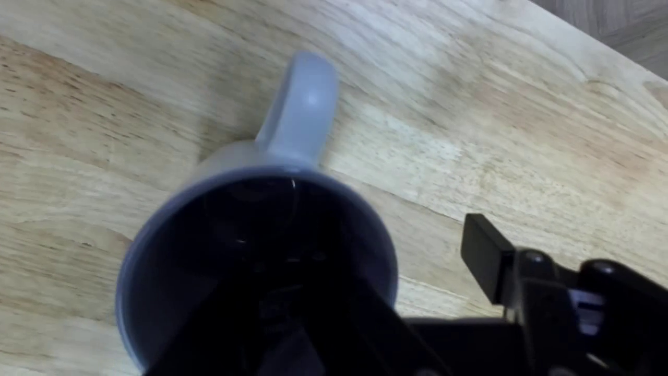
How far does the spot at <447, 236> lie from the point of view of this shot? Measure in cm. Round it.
27cm.
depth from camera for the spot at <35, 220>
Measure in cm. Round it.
23cm.
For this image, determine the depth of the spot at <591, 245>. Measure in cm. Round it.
28cm.
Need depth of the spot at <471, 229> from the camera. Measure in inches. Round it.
6in.
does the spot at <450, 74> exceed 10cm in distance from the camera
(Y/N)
Y.
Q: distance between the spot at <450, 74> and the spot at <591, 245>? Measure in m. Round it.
0.17m.
